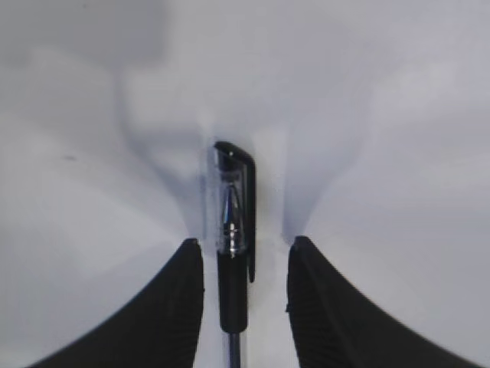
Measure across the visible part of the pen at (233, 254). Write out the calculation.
Physical size ≈ 1.3 cm
Edges: (216, 255), (254, 254)
Size in the image = √((254 − 216)² + (255 − 254)²) = 38 px
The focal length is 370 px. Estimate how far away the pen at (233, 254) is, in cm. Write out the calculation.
Distance = focal length × physical size ÷ size in the image = 370 × 1.3 ÷ 38 = 12.7 cm
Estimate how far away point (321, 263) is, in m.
0.097
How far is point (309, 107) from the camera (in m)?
0.117
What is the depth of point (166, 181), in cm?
12.7
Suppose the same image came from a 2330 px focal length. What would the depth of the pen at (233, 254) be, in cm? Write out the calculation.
Distance = focal length × physical size ÷ size in the image = 2330 × 1.3 ÷ 38 = 79.7 cm
